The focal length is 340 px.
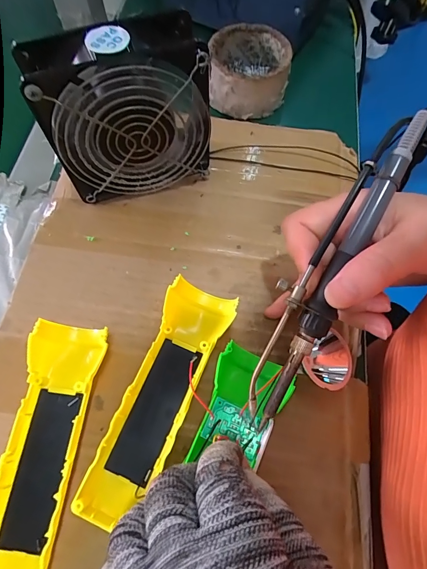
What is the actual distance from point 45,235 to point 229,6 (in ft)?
1.138

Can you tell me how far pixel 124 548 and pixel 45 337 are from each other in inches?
5.70

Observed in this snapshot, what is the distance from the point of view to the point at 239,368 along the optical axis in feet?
0.825

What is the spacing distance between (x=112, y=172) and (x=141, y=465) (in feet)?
0.899

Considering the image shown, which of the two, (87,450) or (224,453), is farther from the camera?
(87,450)

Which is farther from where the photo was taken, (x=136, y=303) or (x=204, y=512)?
(x=136, y=303)

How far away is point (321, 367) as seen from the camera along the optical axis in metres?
0.240

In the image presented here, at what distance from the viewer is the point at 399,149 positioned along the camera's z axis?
19.8 cm

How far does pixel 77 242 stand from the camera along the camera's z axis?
0.294 m

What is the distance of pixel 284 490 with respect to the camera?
0.226 metres

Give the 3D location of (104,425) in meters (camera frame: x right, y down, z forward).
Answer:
(-0.076, 0.098, 0.237)

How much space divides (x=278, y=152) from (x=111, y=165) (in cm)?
16.2

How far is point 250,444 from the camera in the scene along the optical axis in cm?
21.2

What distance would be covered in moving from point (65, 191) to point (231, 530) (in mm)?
296

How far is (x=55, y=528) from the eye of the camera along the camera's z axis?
0.661 ft

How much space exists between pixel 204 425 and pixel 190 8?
0.490m

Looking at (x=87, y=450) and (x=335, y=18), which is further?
(x=335, y=18)

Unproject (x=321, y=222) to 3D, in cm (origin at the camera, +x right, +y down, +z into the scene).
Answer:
(6.8, -3.9, 21.1)

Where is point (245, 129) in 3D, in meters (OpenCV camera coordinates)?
(0.033, -0.163, 0.353)

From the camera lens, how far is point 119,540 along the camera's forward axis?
5.84 inches

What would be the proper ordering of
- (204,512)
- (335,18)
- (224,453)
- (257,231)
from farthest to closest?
(335,18) → (257,231) → (224,453) → (204,512)

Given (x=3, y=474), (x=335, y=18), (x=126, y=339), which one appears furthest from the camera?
(x=335, y=18)

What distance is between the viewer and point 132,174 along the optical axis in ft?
0.940
